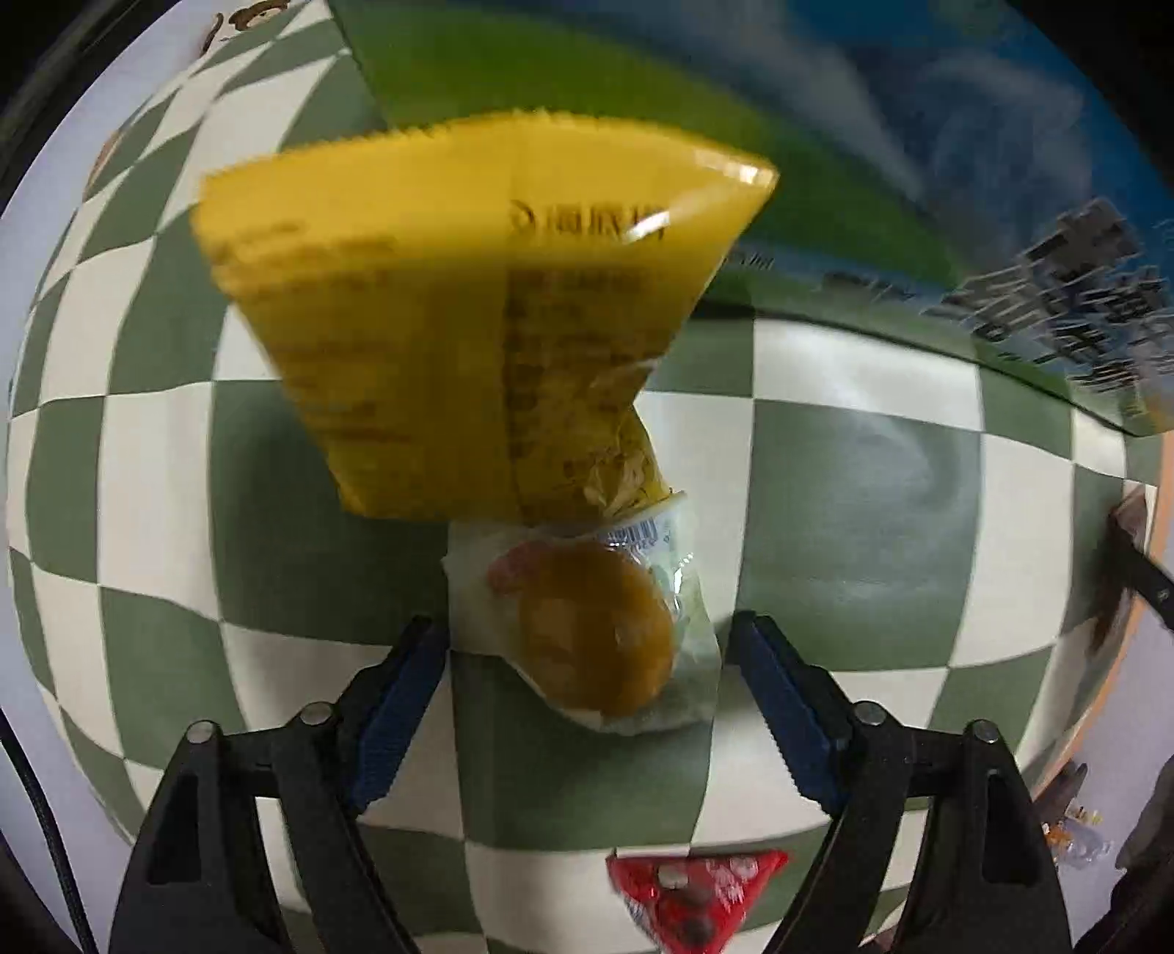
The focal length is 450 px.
From the image, the width of the brown egg at 593,614 is estimated at 3.5 cm.
Seen from the camera, the brown egg at 593,614 lies at a depth of 9.7 cm.
